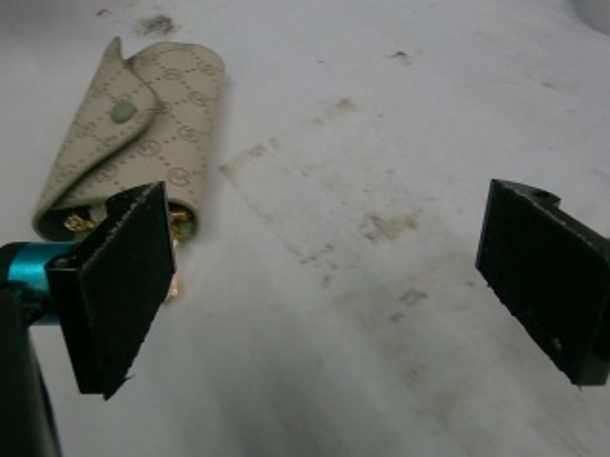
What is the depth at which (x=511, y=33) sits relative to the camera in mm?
232

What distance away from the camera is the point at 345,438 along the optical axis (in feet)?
0.39

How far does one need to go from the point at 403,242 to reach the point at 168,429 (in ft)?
0.33

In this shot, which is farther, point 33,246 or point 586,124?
point 586,124

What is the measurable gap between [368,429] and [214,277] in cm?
7.3

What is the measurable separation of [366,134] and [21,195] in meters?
0.16

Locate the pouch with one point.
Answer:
[147, 119]

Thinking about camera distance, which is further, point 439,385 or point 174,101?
point 174,101

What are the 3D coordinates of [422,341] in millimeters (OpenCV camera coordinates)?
(37, 36, 134)

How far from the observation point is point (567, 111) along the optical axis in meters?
0.19

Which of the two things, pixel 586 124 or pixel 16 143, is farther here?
pixel 16 143

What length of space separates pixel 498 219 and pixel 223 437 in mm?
96

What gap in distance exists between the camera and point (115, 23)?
273 mm

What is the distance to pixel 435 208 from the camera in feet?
0.54

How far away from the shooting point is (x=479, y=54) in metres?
0.22

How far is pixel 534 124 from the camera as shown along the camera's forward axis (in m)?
0.19

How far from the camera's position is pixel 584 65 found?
0.693 feet

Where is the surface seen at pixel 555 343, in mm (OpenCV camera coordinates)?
(48, 22, 80)
